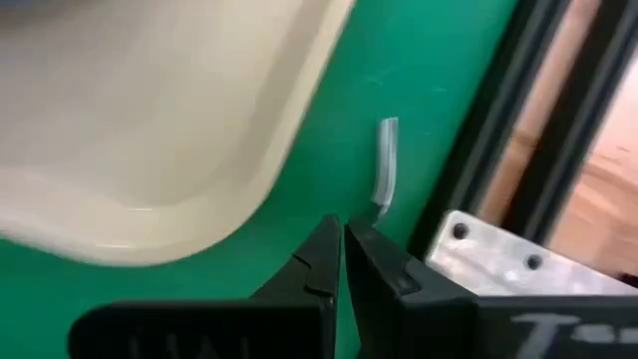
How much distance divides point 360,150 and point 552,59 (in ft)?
0.431

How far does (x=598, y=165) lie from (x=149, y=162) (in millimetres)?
279

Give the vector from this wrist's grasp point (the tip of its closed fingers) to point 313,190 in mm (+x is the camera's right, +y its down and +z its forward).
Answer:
(-13, -11, 70)

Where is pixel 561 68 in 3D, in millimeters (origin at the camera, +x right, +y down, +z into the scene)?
(148, -66, 196)

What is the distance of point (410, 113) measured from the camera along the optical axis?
0.182 metres

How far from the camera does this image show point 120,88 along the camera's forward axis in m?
0.155

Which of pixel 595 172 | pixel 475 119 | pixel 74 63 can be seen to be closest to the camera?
pixel 74 63

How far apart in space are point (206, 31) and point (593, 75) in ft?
0.707

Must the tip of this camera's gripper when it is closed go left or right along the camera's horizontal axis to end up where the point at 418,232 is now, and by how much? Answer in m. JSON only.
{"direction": "right", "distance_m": 0.048}

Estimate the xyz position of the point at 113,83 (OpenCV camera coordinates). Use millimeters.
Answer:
(-99, -45, 154)

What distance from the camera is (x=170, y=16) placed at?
0.156 m

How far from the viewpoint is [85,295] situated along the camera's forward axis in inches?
6.52

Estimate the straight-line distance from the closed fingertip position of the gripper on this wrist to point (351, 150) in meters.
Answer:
0.078

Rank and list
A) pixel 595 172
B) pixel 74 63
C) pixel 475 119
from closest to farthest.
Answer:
pixel 74 63, pixel 475 119, pixel 595 172

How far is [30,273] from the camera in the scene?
6.28 inches

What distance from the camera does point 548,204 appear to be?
19.4cm

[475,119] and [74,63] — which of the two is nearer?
[74,63]

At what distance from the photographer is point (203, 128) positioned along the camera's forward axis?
0.164 metres

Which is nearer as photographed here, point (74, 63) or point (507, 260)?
point (74, 63)

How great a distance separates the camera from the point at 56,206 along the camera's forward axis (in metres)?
0.153

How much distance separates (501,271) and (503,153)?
2.78 inches

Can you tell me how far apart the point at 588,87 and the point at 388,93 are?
0.388ft

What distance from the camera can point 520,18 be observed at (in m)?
0.177

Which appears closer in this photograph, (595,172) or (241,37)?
(241,37)

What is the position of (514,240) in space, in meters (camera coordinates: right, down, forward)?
(0.118, 0.038, 0.193)

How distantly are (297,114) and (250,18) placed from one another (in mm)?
51

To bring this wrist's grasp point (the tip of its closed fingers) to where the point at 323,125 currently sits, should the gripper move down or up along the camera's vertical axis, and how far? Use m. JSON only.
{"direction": "up", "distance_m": 0.047}
